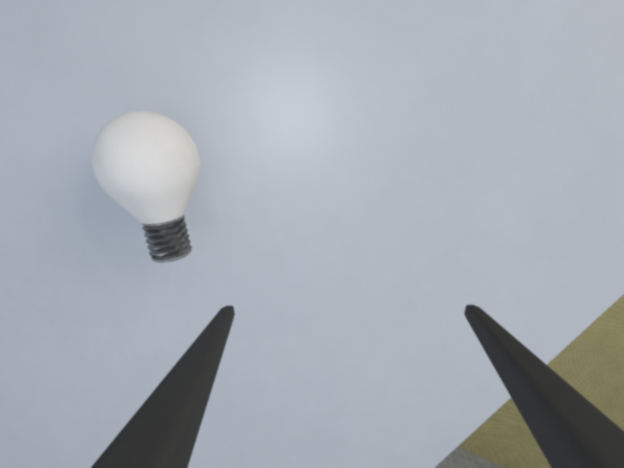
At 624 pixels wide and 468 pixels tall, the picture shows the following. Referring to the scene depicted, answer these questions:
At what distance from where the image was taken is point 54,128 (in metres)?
0.223

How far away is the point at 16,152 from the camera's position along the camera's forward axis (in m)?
0.229

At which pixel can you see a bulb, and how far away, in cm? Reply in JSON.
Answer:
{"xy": [150, 177], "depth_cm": 17.8}

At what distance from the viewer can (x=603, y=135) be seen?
0.215 meters

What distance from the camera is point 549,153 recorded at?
0.220 m

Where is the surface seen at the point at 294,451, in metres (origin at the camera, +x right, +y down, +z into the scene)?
(-0.017, 0.208, 0.328)

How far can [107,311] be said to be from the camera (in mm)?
275

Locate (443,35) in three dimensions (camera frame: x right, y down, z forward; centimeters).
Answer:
(7.5, -11.4, 19.7)

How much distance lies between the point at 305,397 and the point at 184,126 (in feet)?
0.785

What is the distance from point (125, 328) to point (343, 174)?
0.215 metres

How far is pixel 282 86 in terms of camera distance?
8.25 inches

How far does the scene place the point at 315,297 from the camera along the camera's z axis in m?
0.264

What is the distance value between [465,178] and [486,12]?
9.4 cm

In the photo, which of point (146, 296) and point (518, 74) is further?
point (146, 296)

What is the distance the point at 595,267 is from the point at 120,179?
0.315 meters

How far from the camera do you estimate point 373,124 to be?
216mm

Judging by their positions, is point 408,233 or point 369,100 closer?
point 369,100

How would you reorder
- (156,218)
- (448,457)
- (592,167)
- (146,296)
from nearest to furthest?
(156,218) < (592,167) < (146,296) < (448,457)
